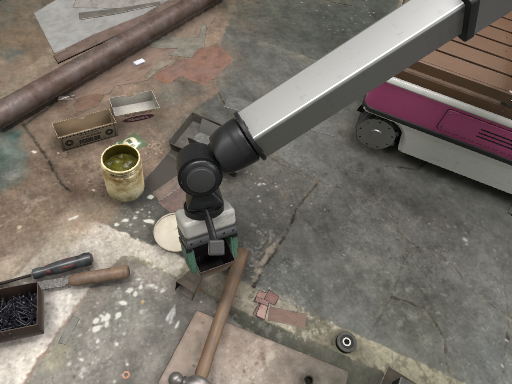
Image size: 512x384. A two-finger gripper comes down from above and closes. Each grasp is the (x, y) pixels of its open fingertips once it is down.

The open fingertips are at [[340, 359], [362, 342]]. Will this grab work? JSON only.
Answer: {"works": false, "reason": "slips"}

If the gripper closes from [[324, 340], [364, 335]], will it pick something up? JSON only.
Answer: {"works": true}

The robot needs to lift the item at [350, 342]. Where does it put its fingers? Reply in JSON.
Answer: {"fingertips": [[334, 329], [357, 355]]}

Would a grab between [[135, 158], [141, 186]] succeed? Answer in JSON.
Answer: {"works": true}

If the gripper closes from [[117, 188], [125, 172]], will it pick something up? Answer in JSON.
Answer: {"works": true}

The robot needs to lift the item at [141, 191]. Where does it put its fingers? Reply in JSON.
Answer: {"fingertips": [[131, 165], [150, 172]]}

